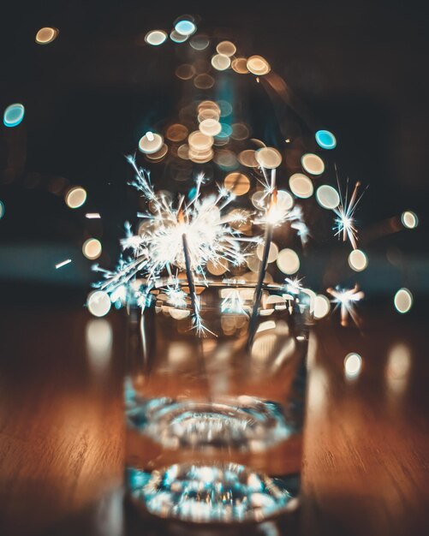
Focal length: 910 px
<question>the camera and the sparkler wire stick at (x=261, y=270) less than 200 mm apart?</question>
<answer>no</answer>
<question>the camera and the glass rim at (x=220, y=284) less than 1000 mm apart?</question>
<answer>yes</answer>
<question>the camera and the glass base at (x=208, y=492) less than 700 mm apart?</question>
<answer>yes</answer>
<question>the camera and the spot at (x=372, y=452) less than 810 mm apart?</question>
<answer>yes</answer>
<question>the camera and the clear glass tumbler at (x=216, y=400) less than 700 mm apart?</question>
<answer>yes</answer>
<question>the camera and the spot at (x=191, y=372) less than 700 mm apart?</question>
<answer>yes</answer>
